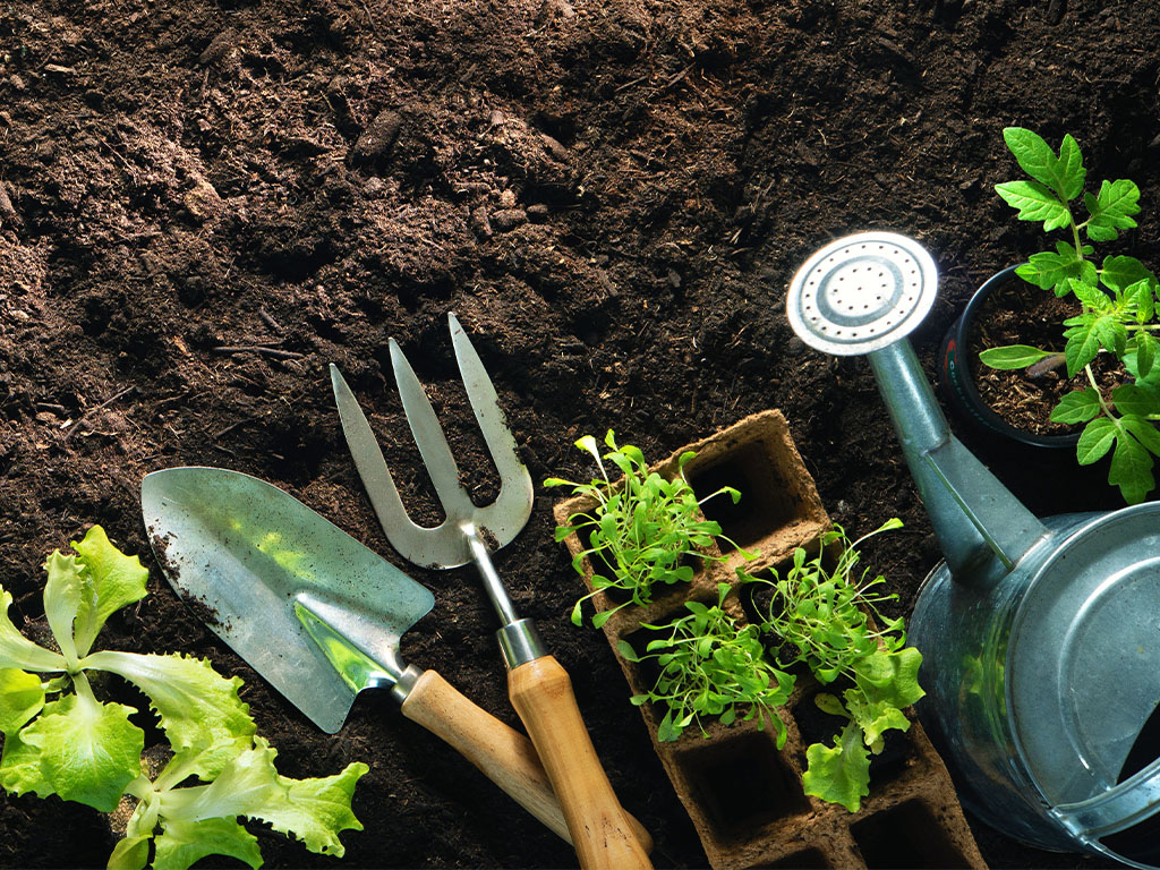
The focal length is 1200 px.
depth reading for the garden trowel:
59.2 cm
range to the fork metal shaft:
56.8 cm
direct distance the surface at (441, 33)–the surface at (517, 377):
18.2 cm
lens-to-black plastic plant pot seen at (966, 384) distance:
58.9 cm
